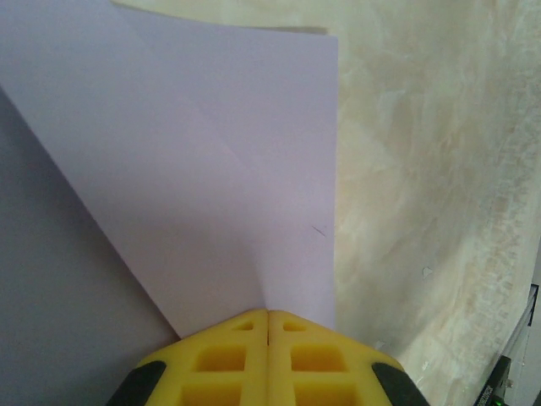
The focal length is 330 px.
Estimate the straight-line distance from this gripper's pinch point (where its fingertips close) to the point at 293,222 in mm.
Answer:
31

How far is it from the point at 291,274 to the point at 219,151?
0.045 meters

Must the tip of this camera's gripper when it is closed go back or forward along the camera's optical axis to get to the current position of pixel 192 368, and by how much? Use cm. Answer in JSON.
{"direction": "back", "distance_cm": 3.0}

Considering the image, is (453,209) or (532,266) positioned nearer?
(453,209)

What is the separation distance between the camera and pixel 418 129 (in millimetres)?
143

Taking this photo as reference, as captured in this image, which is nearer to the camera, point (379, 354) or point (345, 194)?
point (379, 354)

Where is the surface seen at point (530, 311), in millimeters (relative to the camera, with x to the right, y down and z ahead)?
(457, 182, 566)

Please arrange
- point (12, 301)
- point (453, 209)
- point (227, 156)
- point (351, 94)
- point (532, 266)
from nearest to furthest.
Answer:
point (12, 301) → point (227, 156) → point (351, 94) → point (453, 209) → point (532, 266)

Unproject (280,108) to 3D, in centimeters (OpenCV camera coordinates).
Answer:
(0.4, -2.5, 8.6)

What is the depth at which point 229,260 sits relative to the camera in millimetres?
83

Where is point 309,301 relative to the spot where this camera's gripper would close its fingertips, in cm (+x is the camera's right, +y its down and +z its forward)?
(1.4, -0.3, 1.6)

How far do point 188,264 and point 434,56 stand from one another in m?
0.137

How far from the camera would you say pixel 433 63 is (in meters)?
0.142

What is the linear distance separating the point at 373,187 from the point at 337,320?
52 millimetres

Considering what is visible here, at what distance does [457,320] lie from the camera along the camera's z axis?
24.6cm

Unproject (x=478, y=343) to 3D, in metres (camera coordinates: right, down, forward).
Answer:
(0.202, 0.131, 0.312)

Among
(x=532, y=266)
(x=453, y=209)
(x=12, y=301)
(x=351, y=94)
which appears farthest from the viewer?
(x=532, y=266)

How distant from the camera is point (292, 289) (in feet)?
0.337

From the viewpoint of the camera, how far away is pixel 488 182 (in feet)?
0.778

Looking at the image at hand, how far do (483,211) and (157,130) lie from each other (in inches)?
10.11

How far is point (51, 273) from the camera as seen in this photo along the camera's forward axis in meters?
0.056

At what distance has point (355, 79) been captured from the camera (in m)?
0.106

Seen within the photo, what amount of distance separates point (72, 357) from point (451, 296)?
23.3cm

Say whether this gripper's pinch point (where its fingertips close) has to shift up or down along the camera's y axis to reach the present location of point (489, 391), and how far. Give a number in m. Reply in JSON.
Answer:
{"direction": "down", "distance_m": 0.183}

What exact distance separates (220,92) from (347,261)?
0.078 metres

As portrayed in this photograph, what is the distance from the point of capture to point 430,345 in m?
0.211

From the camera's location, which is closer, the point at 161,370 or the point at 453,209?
the point at 161,370
